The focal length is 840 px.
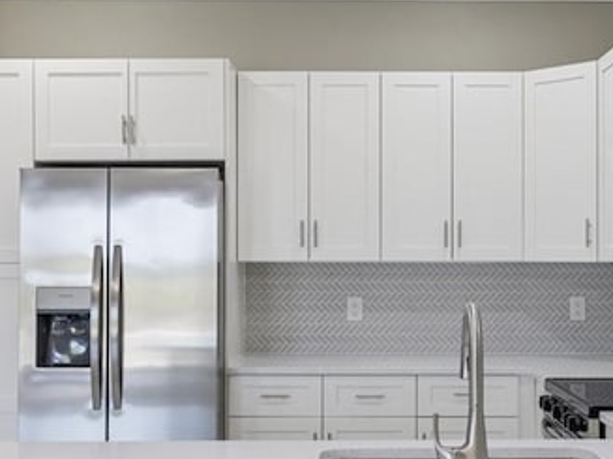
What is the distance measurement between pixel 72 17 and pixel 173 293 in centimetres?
169

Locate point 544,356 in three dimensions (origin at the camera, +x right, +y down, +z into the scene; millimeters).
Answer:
(1210, 648, 4146)

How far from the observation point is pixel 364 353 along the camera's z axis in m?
4.26

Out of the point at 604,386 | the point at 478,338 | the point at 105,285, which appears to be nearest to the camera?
the point at 478,338

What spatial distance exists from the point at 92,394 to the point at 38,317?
0.40 metres

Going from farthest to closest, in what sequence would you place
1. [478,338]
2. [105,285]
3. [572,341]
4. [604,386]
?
[572,341] > [105,285] > [604,386] > [478,338]

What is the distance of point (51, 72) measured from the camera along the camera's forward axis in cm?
389

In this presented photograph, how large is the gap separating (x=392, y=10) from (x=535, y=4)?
0.73m

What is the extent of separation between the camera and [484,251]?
12.8 feet

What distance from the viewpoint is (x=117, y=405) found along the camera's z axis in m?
3.51

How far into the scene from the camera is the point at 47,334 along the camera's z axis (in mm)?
3608

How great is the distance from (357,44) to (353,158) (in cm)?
69

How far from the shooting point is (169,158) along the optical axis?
151 inches

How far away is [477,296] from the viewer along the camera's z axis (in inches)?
168

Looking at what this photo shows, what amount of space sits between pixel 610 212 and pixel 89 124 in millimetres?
2342

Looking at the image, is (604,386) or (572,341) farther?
(572,341)

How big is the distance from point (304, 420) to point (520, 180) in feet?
4.93

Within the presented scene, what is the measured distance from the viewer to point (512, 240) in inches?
154

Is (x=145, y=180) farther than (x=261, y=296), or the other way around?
(x=261, y=296)

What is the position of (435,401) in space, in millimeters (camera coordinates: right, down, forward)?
(579, 773, 3678)

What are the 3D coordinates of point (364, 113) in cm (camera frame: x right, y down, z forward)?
(28, -55, 397)

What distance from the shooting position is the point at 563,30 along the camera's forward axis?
424cm
